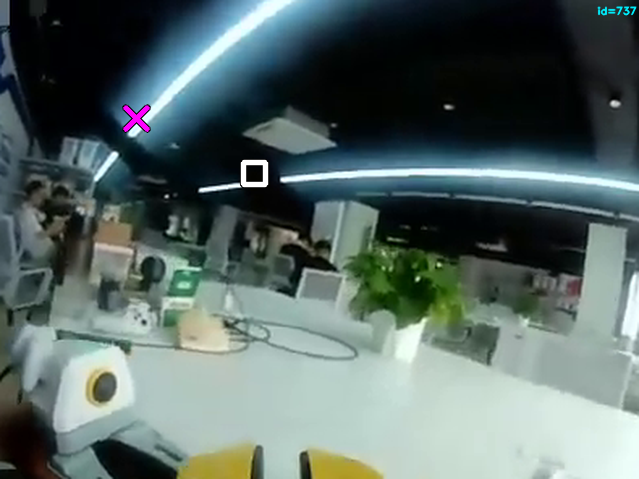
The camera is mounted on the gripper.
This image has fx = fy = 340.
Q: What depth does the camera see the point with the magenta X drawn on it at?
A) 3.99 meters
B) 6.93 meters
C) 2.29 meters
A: A
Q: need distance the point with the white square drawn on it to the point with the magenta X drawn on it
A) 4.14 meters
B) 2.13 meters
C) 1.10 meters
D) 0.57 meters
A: B
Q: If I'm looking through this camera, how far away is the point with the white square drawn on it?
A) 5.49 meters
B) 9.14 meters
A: A
